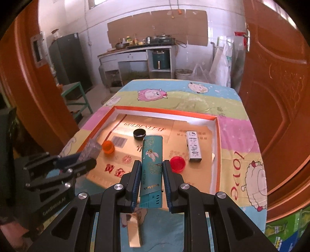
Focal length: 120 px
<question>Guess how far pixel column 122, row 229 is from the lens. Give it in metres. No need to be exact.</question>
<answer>0.15 metres from the camera.</answer>
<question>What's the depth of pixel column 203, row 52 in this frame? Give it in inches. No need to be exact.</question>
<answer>Looks like 58 inches.</answer>
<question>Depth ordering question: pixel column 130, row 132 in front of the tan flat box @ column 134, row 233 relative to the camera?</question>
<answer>no</answer>
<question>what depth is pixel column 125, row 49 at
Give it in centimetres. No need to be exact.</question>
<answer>139 centimetres from the camera.</answer>
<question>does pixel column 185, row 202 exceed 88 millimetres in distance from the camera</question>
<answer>no</answer>
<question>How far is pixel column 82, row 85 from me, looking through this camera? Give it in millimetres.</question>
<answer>Looks like 2248 millimetres.</answer>
